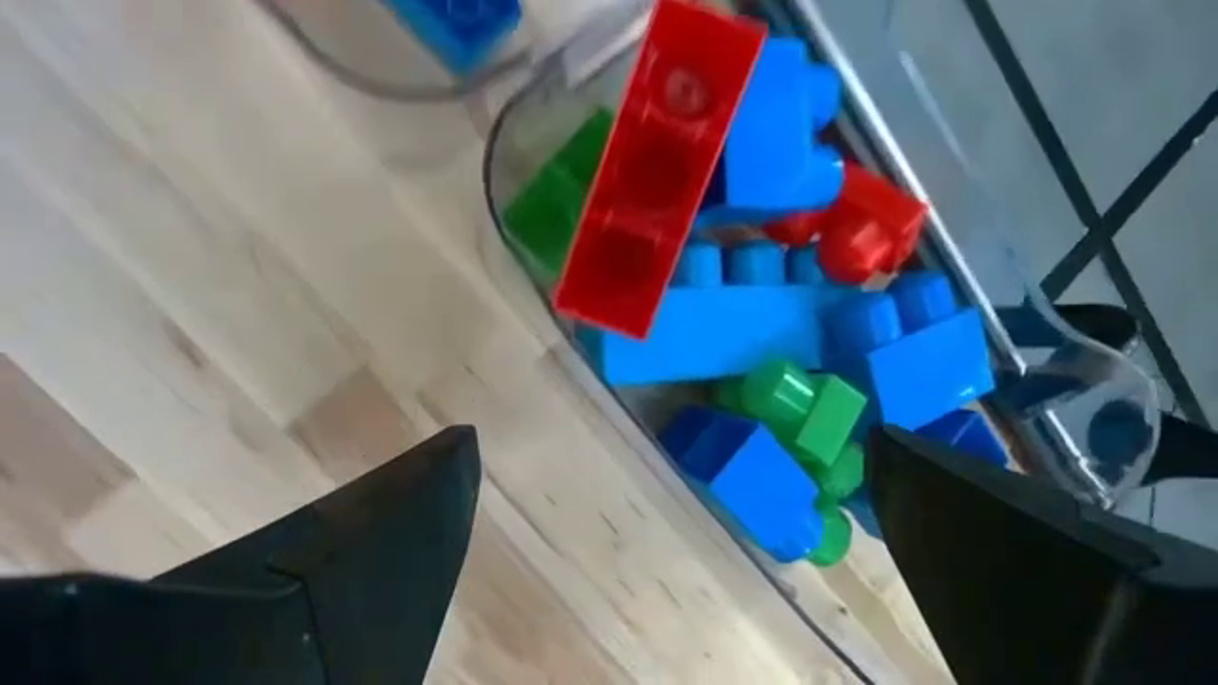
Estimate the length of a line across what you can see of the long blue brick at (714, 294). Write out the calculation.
Real size ≈ 5.5 cm
Endpoints: (711, 246), (720, 377)
Size in pixels = √((720 - 711)² + (377 - 246)²) = 131 px
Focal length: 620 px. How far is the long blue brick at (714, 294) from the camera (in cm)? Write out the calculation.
Depth = focal length · real size / size in pixels = 620 · 5.5 / 131 = 26.0 cm
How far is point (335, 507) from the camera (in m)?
0.074
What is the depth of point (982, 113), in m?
1.545
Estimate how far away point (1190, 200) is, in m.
1.829
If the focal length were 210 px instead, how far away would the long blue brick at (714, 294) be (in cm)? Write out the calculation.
Depth = focal length · real size / size in pixels = 210 · 5.5 / 131 = 8.8 cm
